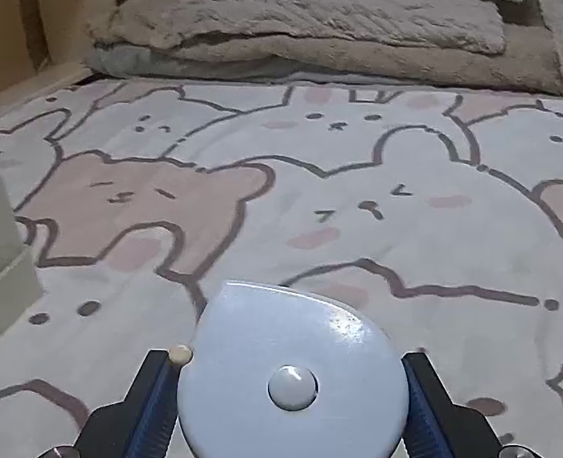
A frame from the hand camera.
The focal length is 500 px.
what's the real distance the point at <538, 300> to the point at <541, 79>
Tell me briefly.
The point at <538, 300> and the point at <541, 79> sit about 56.4 centimetres from each other.
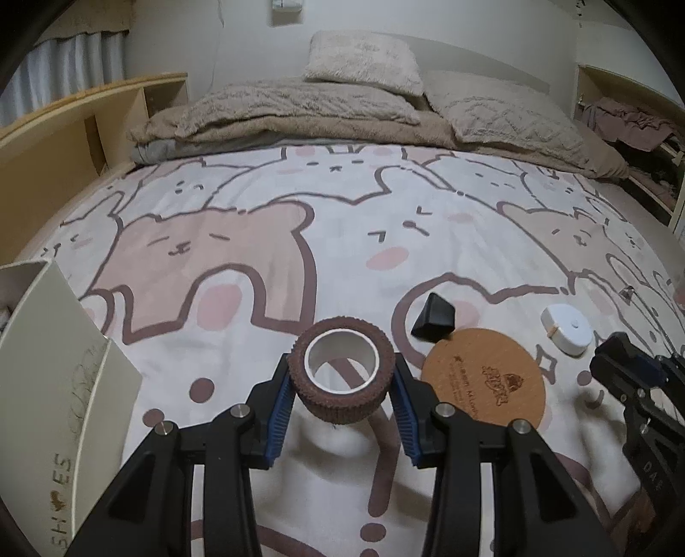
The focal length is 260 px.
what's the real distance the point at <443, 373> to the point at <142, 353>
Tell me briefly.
The point at <443, 373> and the point at <142, 353> sit about 23.5 centimetres from each other.
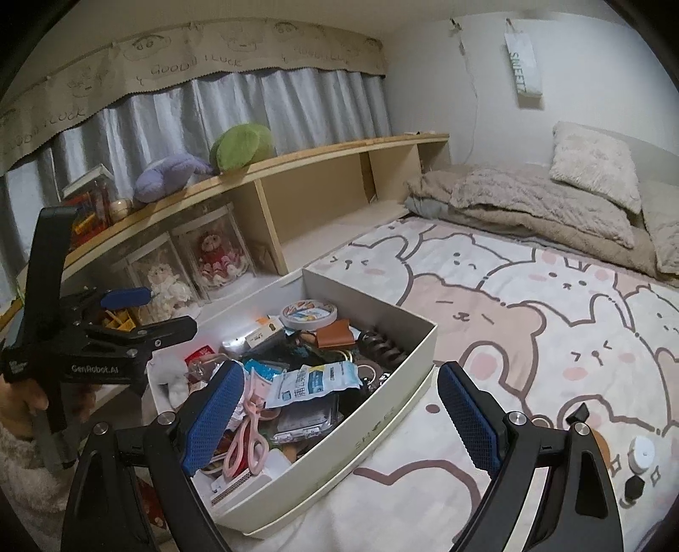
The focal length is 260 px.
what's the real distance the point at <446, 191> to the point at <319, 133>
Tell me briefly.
The point at <446, 191> and the point at <319, 133> sit about 55.5 centimetres from each other.
